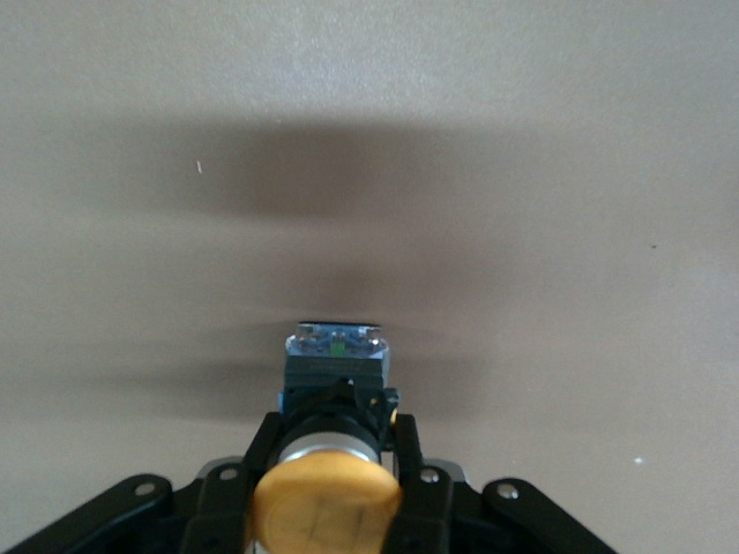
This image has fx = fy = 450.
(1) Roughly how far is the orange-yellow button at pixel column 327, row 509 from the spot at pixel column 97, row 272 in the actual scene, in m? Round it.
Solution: 0.12 metres
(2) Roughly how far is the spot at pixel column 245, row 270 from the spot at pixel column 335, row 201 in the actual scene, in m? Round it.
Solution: 0.04 metres
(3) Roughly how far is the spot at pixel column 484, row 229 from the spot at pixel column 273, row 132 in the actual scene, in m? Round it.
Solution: 0.08 metres
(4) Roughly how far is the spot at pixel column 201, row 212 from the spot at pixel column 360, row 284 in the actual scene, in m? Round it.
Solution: 0.06 metres
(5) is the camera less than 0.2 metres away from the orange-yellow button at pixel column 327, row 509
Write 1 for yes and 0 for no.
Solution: 1
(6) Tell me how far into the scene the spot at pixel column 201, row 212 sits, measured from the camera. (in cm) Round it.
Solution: 16 centimetres
